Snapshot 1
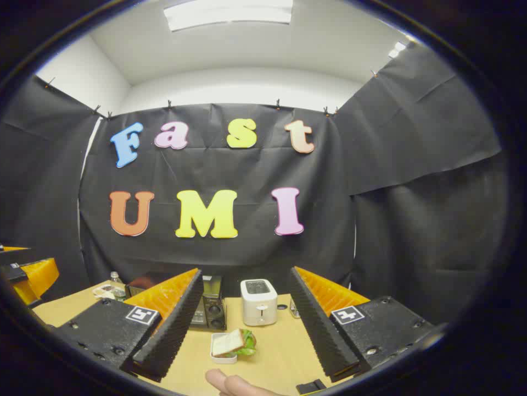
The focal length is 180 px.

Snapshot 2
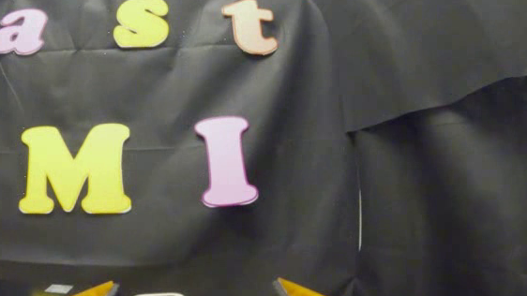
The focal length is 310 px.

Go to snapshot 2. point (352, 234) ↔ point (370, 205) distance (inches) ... 5.4
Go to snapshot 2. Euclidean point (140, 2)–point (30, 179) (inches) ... 31.7
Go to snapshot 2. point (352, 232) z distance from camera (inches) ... 37.3
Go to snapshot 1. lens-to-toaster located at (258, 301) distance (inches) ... 19.0
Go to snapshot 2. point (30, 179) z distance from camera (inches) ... 26.4
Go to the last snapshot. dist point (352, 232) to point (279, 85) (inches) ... 23.5
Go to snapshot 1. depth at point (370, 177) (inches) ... 34.1
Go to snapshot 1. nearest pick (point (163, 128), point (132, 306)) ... point (132, 306)
